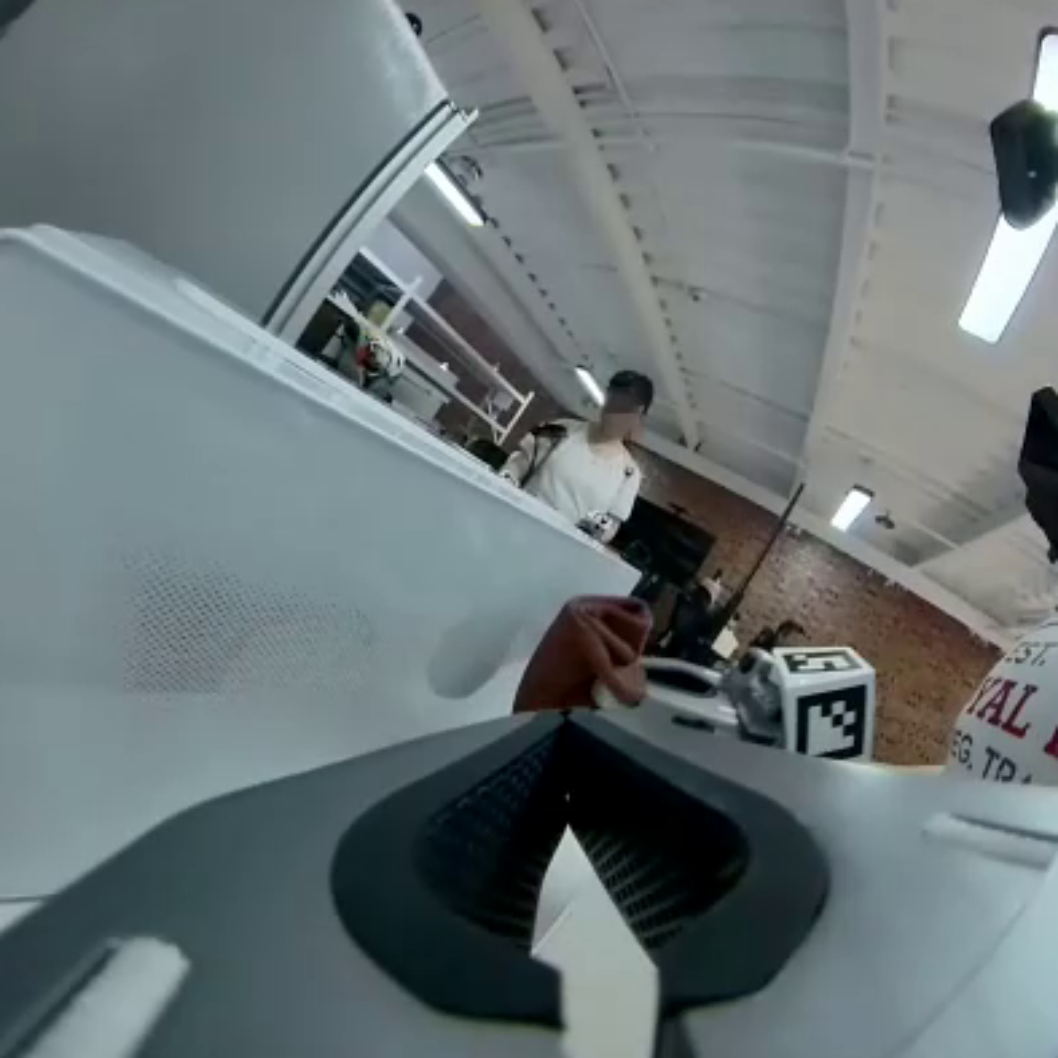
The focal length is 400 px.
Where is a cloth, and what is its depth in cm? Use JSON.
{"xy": [597, 637], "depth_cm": 25.7}
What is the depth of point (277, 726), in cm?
13.9
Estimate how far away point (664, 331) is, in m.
3.353
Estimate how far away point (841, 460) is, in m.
3.437
